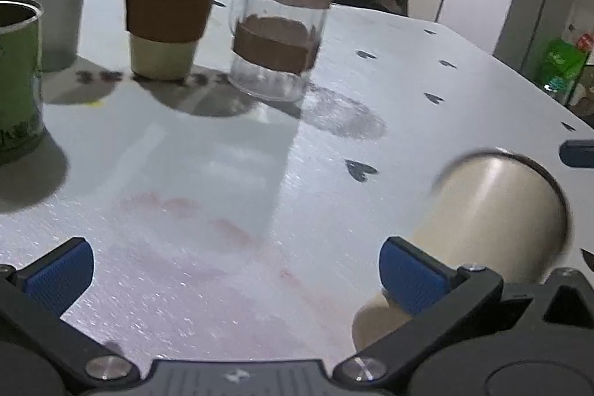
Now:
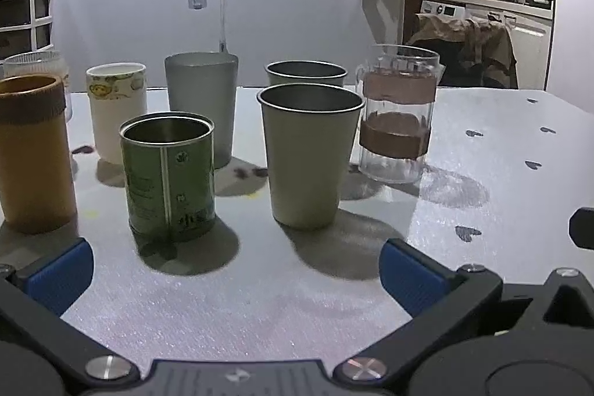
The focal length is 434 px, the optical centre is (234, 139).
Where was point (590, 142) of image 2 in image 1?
[493, 84]
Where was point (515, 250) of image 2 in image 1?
[419, 198]
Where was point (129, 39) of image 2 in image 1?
out of view
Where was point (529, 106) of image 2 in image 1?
[427, 37]
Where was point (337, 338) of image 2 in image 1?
[190, 312]
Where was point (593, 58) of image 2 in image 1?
[490, 5]
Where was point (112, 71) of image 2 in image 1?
out of view
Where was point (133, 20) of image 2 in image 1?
out of view
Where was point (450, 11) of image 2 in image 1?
out of view
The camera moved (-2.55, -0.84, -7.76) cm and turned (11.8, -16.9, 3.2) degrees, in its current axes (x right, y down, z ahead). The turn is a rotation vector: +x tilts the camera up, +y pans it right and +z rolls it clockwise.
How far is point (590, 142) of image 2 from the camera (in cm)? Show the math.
In image 1: (493, 84)
Lens distortion: too large to triangulate
Depth by eye ≈ 50.6 cm
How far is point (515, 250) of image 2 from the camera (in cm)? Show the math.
In image 1: (419, 198)
Lens distortion: too large to triangulate
Depth by eye ≈ 29.5 cm
